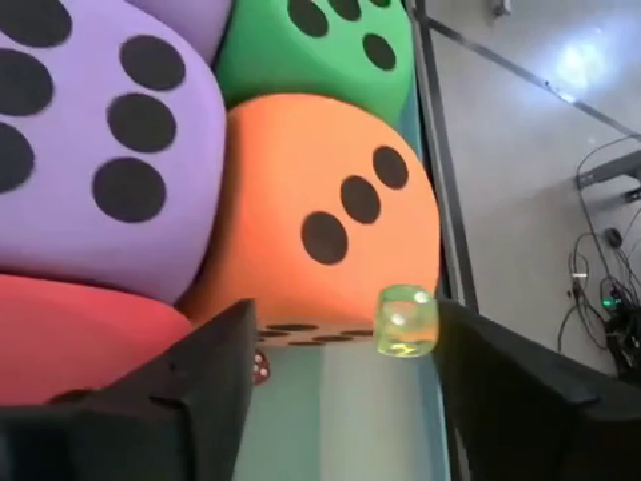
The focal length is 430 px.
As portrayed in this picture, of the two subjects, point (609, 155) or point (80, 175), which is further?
point (609, 155)

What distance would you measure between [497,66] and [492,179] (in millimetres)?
703

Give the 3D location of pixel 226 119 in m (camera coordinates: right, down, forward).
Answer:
(-0.027, -0.035, 0.123)

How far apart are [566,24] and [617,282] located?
1723mm

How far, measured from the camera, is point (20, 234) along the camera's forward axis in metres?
0.083

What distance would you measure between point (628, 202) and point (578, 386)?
2.930 metres

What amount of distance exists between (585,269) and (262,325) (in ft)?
7.359

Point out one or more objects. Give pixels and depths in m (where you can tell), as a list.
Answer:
- tiny translucent yellow-green die (407, 325): 0.097 m
- tiny red die (259, 366)

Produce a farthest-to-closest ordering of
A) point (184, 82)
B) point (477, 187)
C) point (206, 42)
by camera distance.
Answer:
point (477, 187) → point (206, 42) → point (184, 82)

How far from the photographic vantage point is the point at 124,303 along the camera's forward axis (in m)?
0.083

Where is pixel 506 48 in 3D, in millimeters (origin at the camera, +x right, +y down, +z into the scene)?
(962, -993, 2278)

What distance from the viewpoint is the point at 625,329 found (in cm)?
193.5

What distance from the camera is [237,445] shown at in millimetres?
86

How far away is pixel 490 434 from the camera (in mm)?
79

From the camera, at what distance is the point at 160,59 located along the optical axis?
11.2 centimetres

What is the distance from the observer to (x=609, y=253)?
2.173 m

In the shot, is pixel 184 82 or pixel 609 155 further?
pixel 609 155

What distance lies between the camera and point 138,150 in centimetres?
10.2
